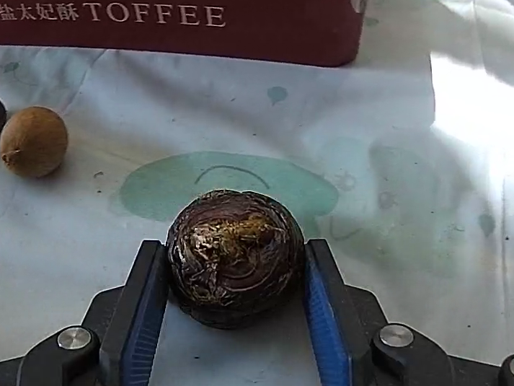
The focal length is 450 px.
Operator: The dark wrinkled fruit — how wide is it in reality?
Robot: 3.6 centimeters
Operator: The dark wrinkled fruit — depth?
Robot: 10.5 centimeters
